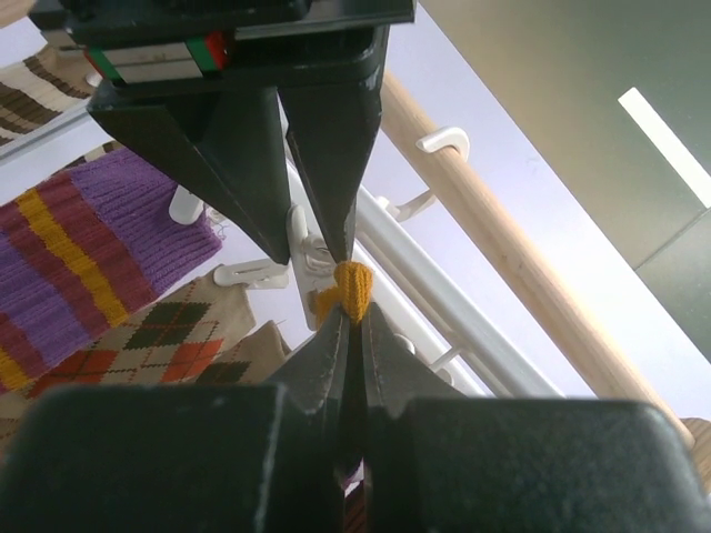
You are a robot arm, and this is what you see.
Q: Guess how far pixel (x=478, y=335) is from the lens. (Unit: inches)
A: 6.1 inches
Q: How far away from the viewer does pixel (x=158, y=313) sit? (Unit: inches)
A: 10.6 inches
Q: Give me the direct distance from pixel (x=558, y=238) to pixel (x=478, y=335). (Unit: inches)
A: 25.0 inches
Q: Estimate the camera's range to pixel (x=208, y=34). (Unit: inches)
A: 3.4 inches
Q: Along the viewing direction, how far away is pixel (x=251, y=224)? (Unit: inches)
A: 5.7 inches
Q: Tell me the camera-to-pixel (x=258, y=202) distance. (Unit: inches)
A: 5.8 inches
